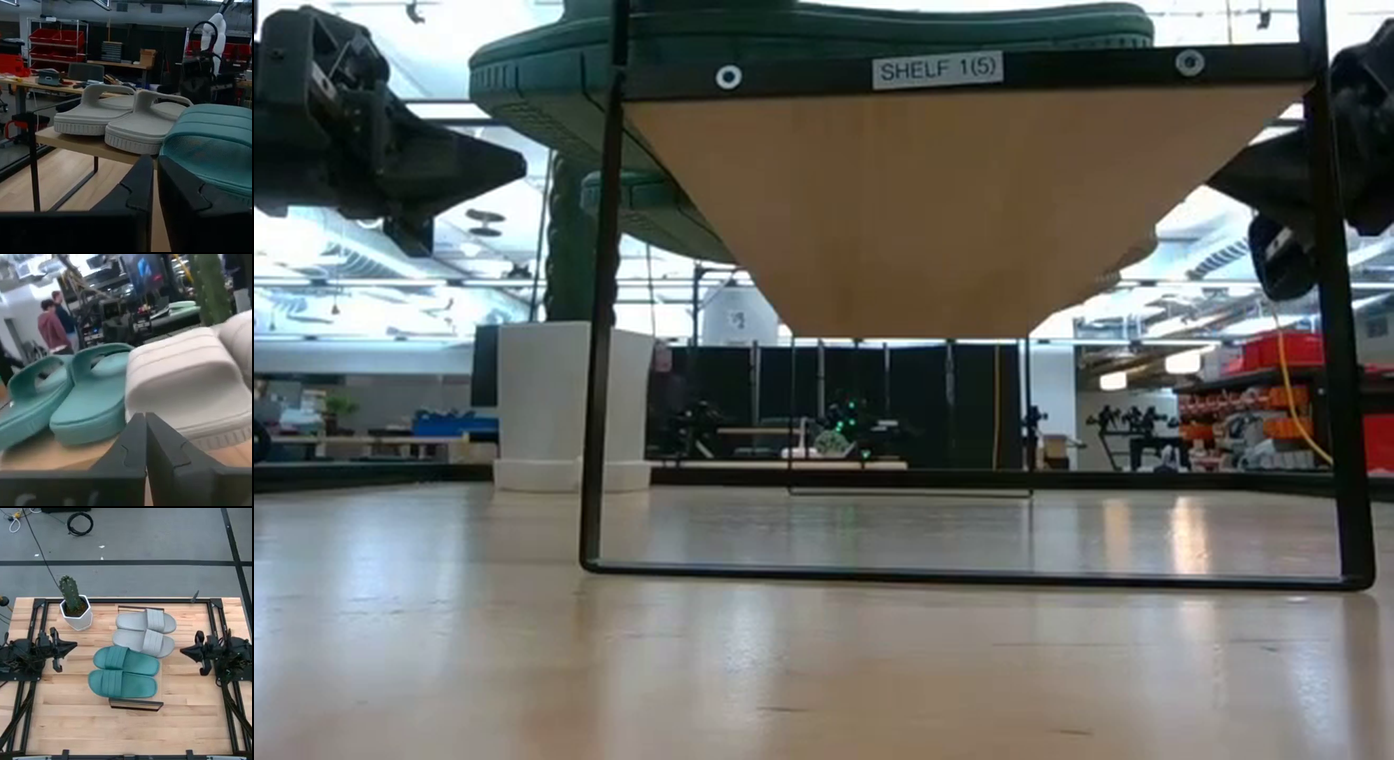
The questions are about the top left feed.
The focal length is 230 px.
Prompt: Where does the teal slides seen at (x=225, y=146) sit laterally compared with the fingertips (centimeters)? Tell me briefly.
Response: Roughly 7.7 centimeters to the right.

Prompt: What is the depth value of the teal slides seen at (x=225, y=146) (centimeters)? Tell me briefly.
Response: The camera is 22.0 centimeters from the teal slides seen at (x=225, y=146).

